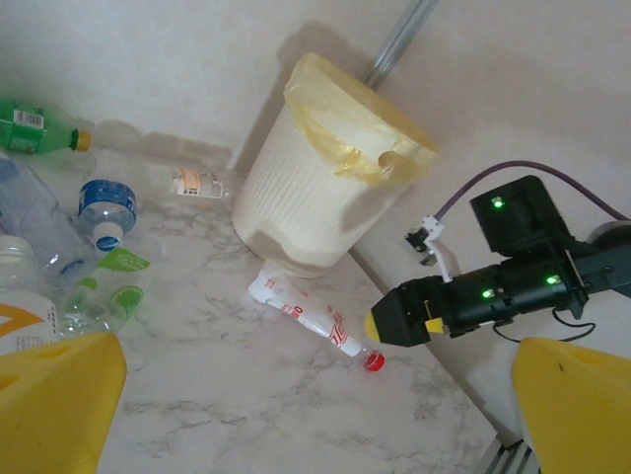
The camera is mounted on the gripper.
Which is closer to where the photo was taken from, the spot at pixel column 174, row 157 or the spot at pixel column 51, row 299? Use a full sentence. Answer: Looking at the spot at pixel column 174, row 157 and the spot at pixel column 51, row 299, the camera sits closer to the spot at pixel column 51, row 299.
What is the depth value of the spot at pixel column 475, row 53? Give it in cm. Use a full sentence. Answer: The depth at the spot at pixel column 475, row 53 is 75.2 cm.
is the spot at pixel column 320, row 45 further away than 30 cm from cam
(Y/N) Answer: Y.
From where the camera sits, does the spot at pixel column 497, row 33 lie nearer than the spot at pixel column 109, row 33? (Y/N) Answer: N.
